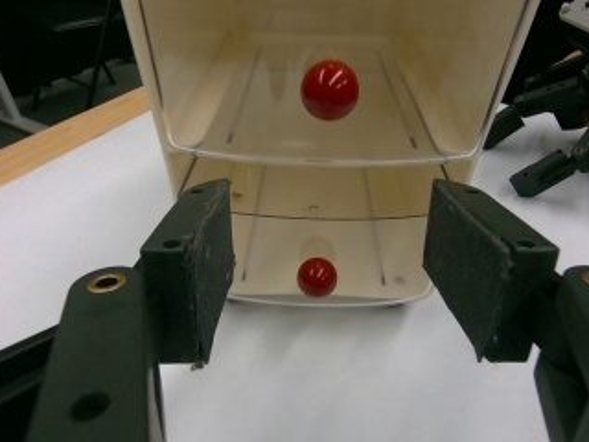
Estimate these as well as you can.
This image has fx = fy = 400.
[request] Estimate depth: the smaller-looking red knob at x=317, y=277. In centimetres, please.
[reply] The depth is 16.7cm.
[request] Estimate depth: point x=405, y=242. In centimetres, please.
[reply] The depth is 23.3cm.
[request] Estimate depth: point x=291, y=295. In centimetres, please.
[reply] The depth is 21.2cm.
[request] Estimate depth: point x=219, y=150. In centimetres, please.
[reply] The depth is 15.5cm.
